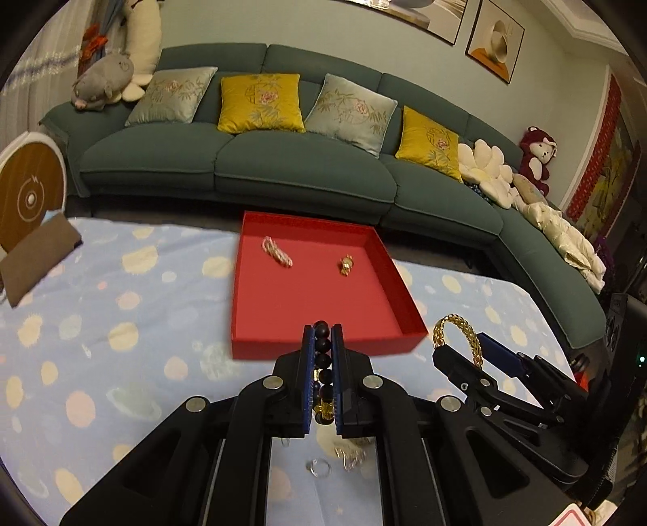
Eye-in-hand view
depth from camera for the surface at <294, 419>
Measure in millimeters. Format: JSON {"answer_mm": 67}
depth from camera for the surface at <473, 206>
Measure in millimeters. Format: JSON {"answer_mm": 1049}
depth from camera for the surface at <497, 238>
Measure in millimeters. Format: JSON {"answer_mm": 1109}
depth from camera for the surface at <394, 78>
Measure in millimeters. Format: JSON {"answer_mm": 1171}
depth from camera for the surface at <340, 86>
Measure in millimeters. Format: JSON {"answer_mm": 1058}
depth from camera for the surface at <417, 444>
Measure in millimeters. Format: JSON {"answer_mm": 51}
